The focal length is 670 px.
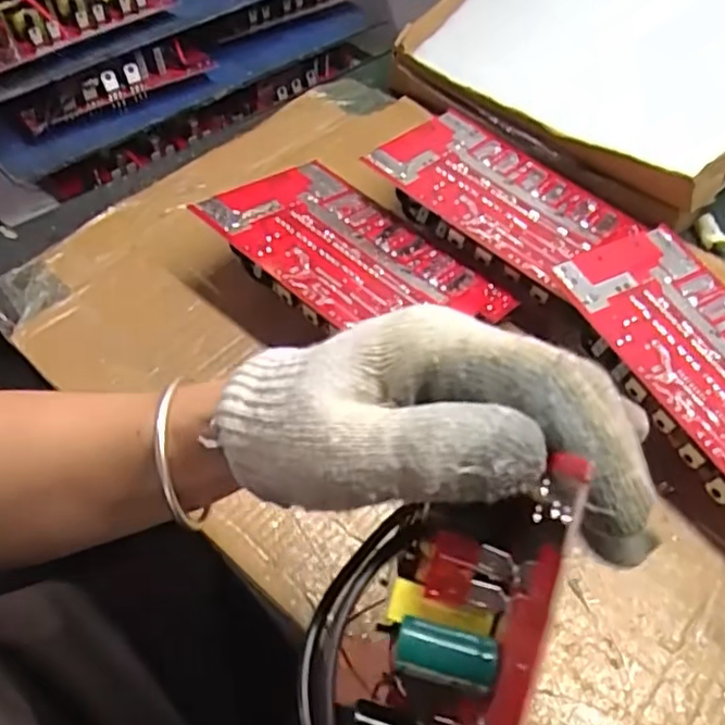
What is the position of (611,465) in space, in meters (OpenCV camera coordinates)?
(0.064, 0.026, 0.174)

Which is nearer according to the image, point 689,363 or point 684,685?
point 684,685

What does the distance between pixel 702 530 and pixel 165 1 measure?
621 mm

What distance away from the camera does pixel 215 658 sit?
0.481 meters

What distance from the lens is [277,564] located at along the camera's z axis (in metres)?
0.372

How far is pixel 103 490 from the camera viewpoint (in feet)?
0.907

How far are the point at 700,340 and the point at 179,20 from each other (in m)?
0.552

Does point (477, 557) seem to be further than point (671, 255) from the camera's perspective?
No

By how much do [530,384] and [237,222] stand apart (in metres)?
0.314

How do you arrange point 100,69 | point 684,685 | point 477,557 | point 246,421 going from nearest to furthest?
point 477,557
point 246,421
point 684,685
point 100,69

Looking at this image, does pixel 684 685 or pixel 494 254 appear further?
pixel 494 254

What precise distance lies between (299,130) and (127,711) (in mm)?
475

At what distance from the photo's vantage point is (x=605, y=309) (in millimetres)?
410

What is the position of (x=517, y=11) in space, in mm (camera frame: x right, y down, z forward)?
(157, -355, 683)

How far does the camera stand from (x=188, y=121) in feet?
2.333

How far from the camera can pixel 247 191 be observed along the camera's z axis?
474mm

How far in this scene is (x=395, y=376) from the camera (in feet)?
0.664

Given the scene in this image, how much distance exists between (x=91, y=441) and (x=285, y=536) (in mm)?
143

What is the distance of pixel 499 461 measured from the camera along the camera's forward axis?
171 millimetres

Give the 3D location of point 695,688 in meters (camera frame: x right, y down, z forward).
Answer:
(0.166, 0.163, 0.341)

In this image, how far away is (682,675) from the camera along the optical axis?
1.132 feet

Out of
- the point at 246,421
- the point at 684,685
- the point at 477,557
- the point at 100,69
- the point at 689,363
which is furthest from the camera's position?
the point at 100,69

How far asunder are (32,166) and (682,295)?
590 millimetres
